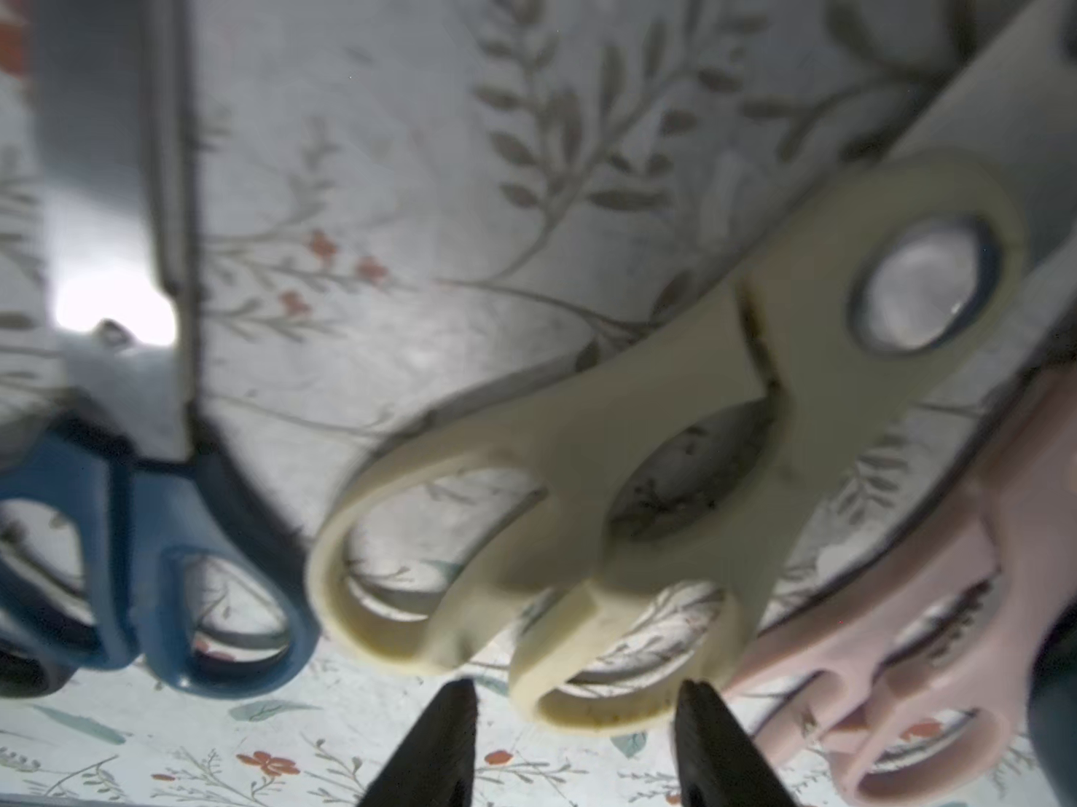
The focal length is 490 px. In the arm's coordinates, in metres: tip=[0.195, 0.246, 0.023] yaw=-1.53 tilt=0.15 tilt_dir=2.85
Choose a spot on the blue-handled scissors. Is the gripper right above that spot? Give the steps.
Blue-handled scissors: pixel (154, 499)
Spot straight below the gripper: (588, 666)
Gap right in the image ≈ -0.073 m
Gap up in the image ≈ 0.039 m
Image right, in the arm's axes = (cos(yaw), sin(yaw)) = (cos(-1.53), sin(-1.53)) = (0.041, -0.999)
Image up, in the arm's axes = (-sin(yaw), cos(yaw)) = (0.999, 0.041)
Move = gap right × image right + gap up × image up = -0.073 × (0.041, -0.999) + 0.039 × (0.999, 0.041) = (0.036, 0.075) m
New position = tip + move = (0.195, 0.246) + (0.036, 0.075) = (0.231, 0.321) m
Distance to move = √(0.036² + 0.075²) = 0.083 m
Lined up (within 0.02 m)? 0.083 ≥ 0.02, so no
